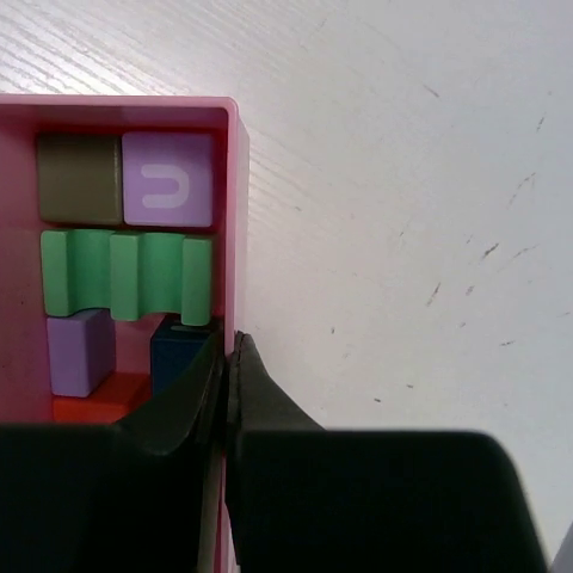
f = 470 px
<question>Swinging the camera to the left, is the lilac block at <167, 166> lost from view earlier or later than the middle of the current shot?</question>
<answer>later</answer>
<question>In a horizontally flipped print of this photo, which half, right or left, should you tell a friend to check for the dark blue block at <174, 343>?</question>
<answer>right</answer>
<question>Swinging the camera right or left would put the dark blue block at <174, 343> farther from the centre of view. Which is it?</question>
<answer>right</answer>
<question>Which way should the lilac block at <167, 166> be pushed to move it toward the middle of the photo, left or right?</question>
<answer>right</answer>
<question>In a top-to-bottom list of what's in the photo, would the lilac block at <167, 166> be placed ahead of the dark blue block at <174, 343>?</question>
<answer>yes</answer>
